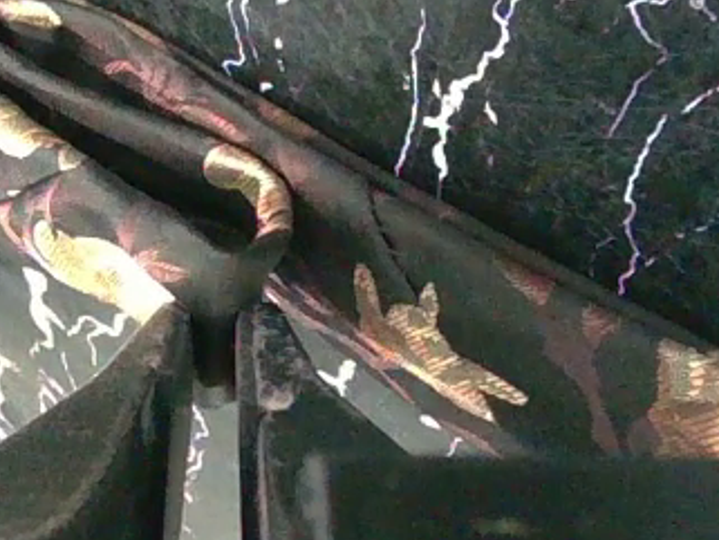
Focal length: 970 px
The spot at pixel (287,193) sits 147 mm from the camera.
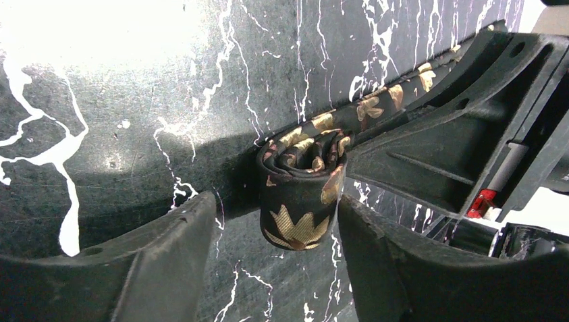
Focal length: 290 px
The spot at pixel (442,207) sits 174 mm from the camera.
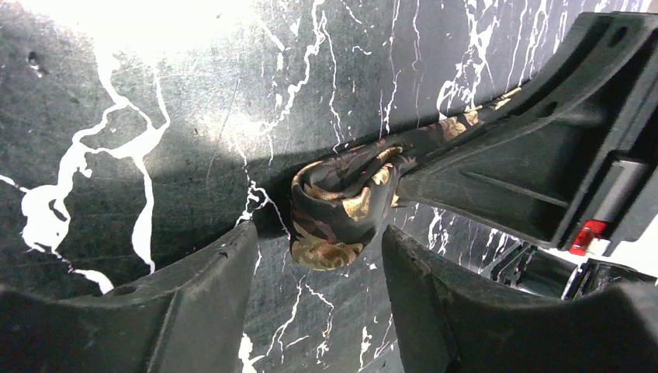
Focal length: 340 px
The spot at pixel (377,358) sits 278 mm from the camera.
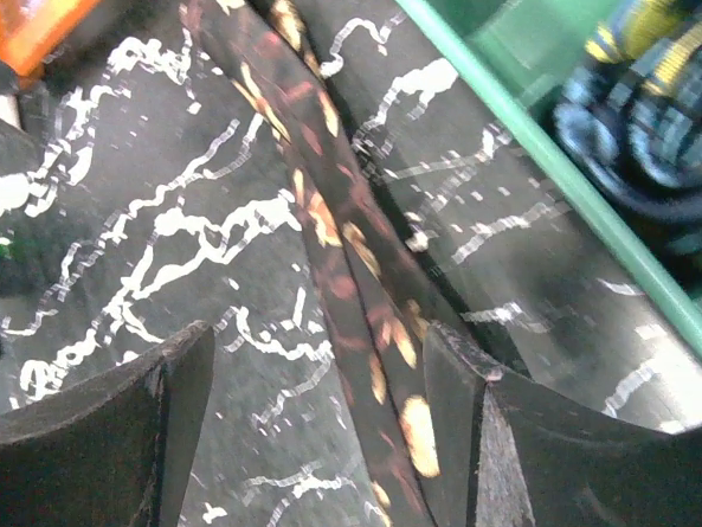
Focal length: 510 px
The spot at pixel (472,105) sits 205 mm from the camera.
